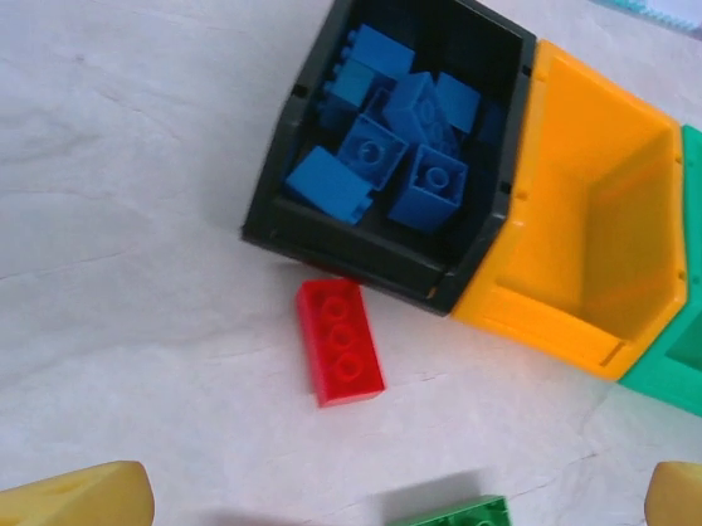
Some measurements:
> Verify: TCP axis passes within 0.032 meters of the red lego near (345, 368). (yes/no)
no
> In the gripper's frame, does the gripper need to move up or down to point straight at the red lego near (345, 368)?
down
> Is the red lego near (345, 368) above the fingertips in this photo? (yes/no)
yes
